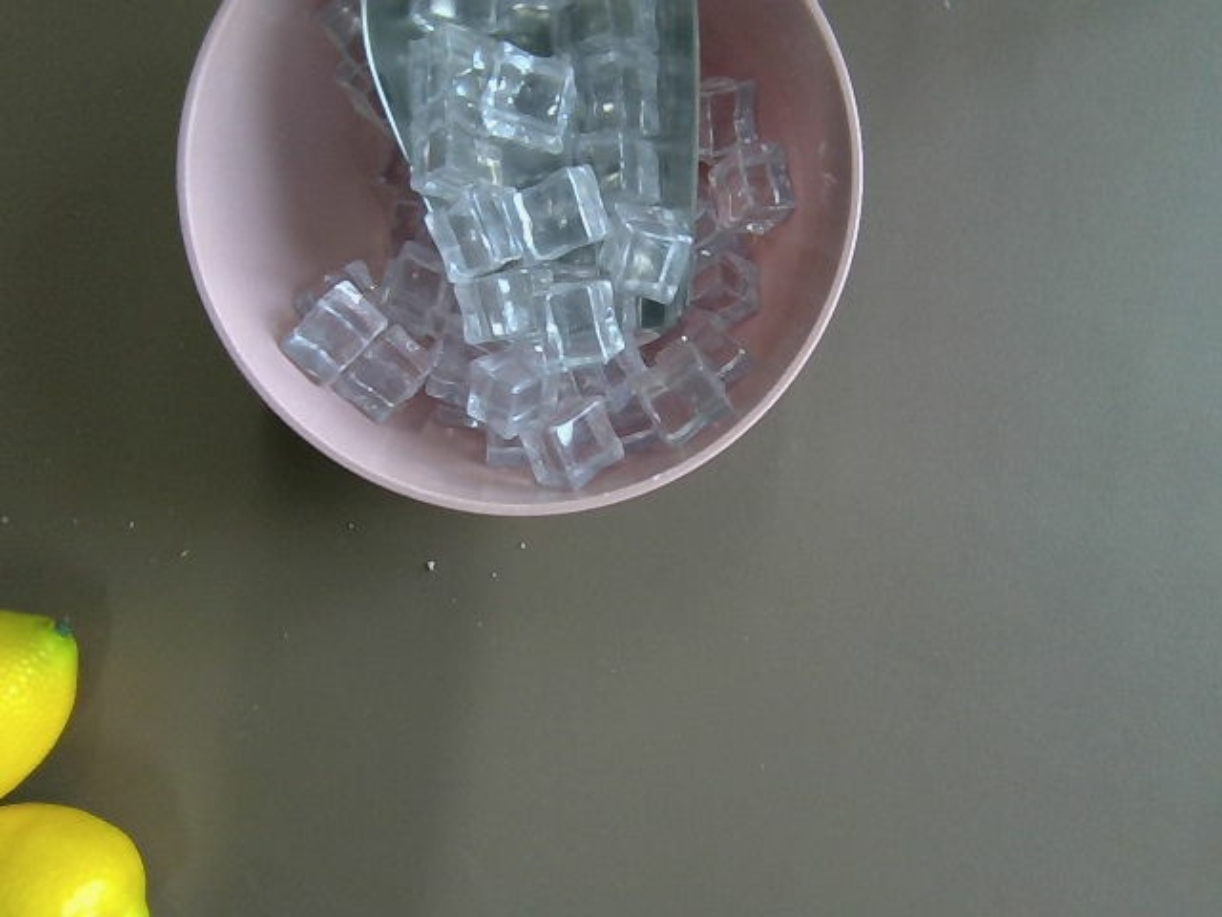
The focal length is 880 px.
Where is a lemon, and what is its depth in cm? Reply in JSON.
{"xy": [35, 644], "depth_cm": 31.8}
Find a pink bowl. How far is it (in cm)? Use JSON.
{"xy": [277, 161], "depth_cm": 29.1}
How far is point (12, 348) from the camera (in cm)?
35.3
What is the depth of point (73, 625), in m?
0.353
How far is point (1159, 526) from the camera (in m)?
0.352
